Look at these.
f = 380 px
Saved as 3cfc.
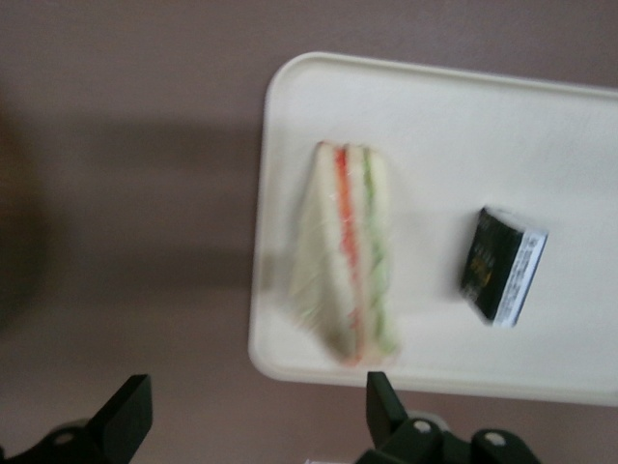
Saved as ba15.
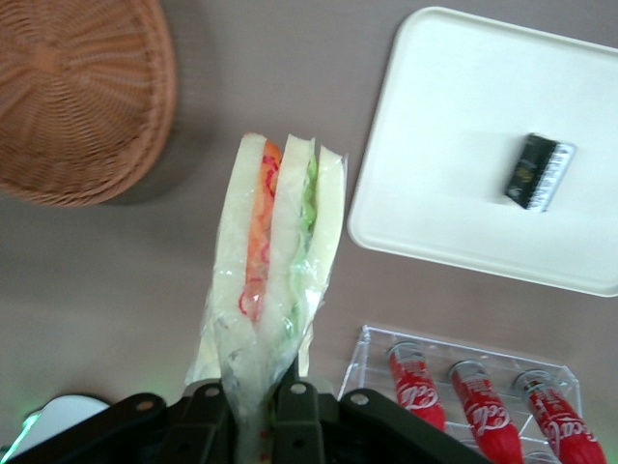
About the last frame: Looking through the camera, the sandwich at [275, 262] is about 16.7 centimeters away.
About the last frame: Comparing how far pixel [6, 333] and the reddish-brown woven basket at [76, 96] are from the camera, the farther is pixel [6, 333].
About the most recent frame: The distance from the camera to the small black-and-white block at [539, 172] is 38.3 centimeters.
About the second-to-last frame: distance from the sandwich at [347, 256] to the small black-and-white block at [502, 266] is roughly 10.8 centimeters
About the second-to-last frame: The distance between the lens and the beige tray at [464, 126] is 27.2 centimeters.
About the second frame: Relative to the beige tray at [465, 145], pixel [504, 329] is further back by 9.8 centimeters.
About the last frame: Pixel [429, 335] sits 53.1 centimeters from the camera.
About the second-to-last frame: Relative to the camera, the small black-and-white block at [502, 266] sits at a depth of 25.3 centimeters.
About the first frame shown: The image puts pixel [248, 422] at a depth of 37.0 centimeters.
